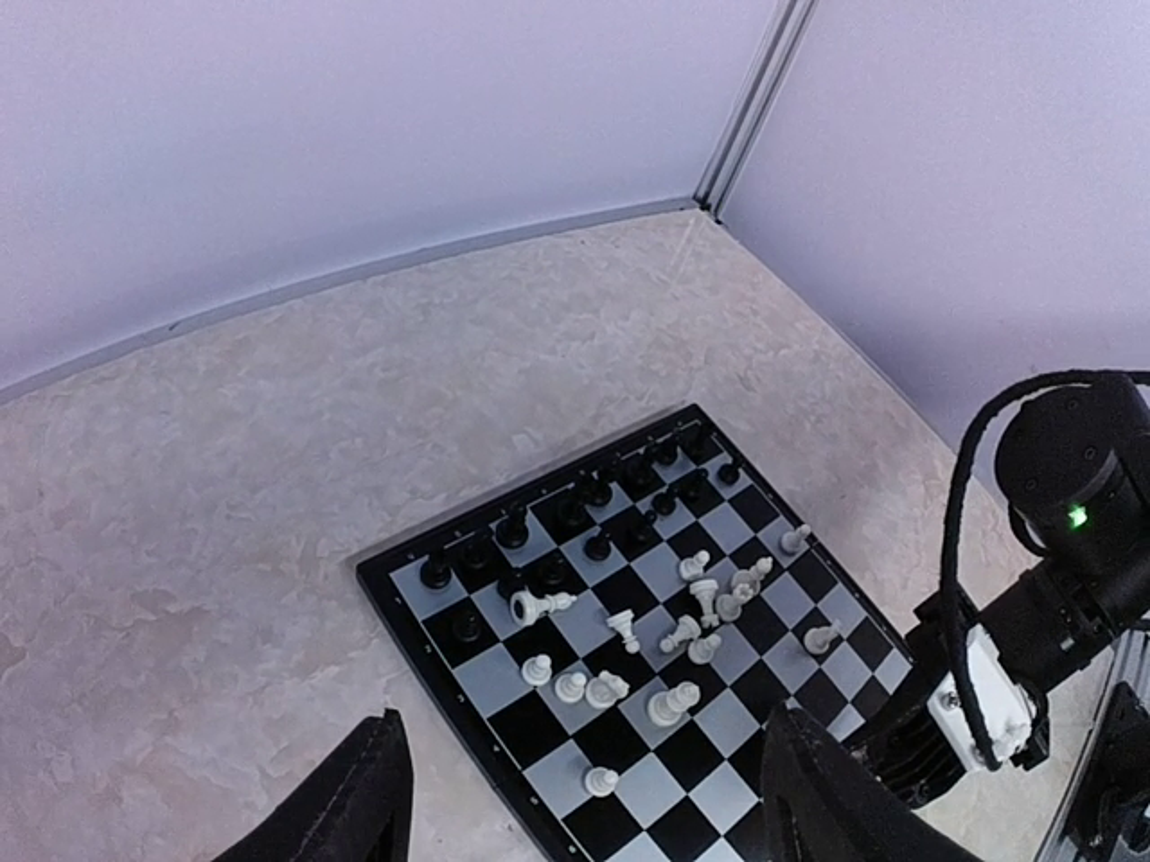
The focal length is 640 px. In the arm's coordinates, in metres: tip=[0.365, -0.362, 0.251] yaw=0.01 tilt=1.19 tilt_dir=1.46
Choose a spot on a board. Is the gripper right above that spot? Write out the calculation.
Board: at (685, 800)
Where the gripper would land: (455, 839)
Gap right in the picture: about 0.118 m
Gap up in the picture: about 0.022 m
Picture right, in the arm's axes = (cos(yaw), sin(yaw)) = (cos(0.01), sin(0.01)) = (1.000, 0.010)
Picture up, in the arm's axes = (-sin(yaw), cos(yaw)) = (-0.010, 1.000)
Move = gap right * picture right + gap up * picture up = 0.118 * (1.000, 0.010) + 0.022 * (-0.010, 1.000) = (0.118, 0.023) m
Target = tip + move = (0.365, -0.362) + (0.118, 0.023) = (0.483, -0.339) m
Length of the move = sqrt(0.118^2 + 0.023^2) = 0.120 m
Lined up (within 0.02 m)? 0.120 >= 0.02, so no
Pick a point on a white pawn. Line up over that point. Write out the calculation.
White pawn: at (669, 704)
Where the gripper would land: (455, 839)
Gap right in the picture: about 0.103 m
Gap up in the picture: about 0.070 m
Picture right, in the arm's axes = (cos(yaw), sin(yaw)) = (cos(0.01), sin(0.01)) = (1.000, 0.010)
Picture up, in the arm's axes = (-sin(yaw), cos(yaw)) = (-0.010, 1.000)
Move = gap right * picture right + gap up * picture up = 0.103 * (1.000, 0.010) + 0.070 * (-0.010, 1.000) = (0.102, 0.071) m
Target = tip + move = (0.365, -0.362) + (0.102, 0.071) = (0.467, -0.291) m
Length of the move = sqrt(0.102^2 + 0.071^2) = 0.124 m
Lined up to begin with (within 0.02 m)? 0.124 >= 0.02, so no
